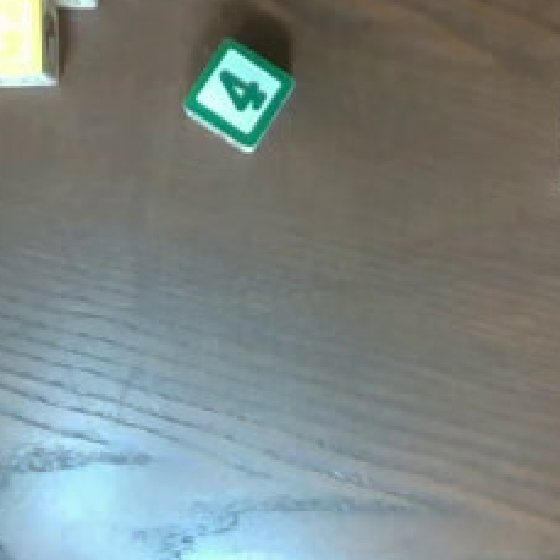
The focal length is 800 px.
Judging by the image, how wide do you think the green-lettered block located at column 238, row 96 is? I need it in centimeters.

3.0 cm

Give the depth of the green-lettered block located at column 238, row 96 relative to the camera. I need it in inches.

11.1 in

